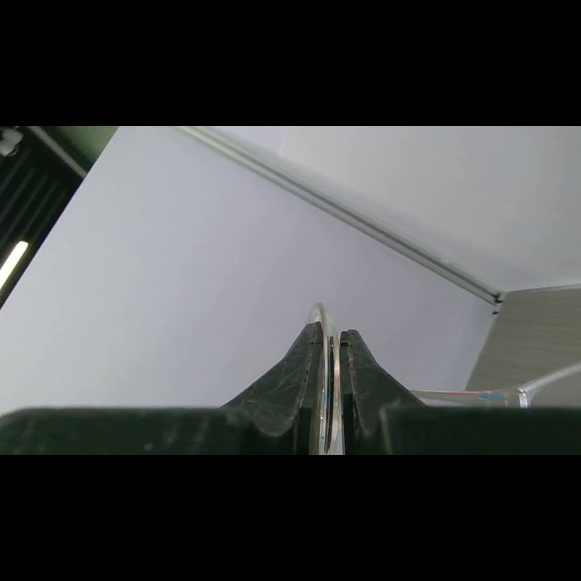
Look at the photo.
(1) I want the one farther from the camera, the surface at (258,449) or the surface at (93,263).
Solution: surface at (93,263)
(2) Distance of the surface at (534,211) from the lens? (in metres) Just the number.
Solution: 0.594
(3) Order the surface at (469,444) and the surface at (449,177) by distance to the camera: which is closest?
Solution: surface at (469,444)
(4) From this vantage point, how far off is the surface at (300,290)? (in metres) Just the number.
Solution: 0.959
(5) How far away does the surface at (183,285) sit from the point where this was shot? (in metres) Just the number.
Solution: 0.930
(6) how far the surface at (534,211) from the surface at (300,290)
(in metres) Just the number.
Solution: 0.511
